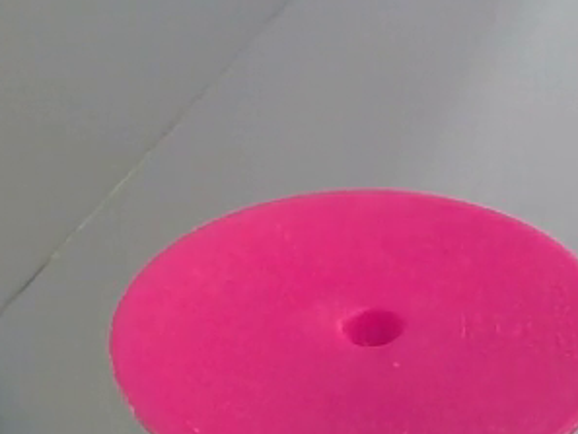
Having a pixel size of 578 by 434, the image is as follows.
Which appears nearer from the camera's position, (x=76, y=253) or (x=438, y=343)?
(x=438, y=343)

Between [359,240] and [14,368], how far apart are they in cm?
83.5

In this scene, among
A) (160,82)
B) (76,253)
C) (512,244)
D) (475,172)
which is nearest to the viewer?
(512,244)

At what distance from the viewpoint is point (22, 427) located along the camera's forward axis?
86.8 centimetres

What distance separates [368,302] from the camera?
11.5cm

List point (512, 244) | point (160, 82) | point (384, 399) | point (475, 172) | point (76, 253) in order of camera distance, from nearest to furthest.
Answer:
point (384, 399), point (512, 244), point (475, 172), point (160, 82), point (76, 253)

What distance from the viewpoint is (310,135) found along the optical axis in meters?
0.78

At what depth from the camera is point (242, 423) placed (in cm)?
9.7

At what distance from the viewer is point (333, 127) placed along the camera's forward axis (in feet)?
2.51

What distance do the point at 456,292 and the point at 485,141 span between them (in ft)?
2.00

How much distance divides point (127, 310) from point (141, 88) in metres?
0.68

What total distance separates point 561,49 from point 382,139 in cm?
18.7

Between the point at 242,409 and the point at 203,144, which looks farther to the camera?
the point at 203,144

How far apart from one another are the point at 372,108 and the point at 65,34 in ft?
0.91

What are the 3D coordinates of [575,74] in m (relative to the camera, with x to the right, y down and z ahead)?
(0.260, -0.131, 0.671)

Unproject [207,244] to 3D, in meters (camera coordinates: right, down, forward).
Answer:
(-0.013, 0.005, 0.130)

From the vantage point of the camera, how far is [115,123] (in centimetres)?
78.7

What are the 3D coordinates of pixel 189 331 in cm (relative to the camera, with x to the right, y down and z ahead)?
(-1.4, 1.7, 11.3)

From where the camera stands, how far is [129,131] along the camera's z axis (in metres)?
0.81

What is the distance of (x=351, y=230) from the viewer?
5.16 inches

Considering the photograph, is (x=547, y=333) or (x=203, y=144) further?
(x=203, y=144)

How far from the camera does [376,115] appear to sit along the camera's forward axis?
74.7 cm

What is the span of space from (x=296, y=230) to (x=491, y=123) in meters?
0.60
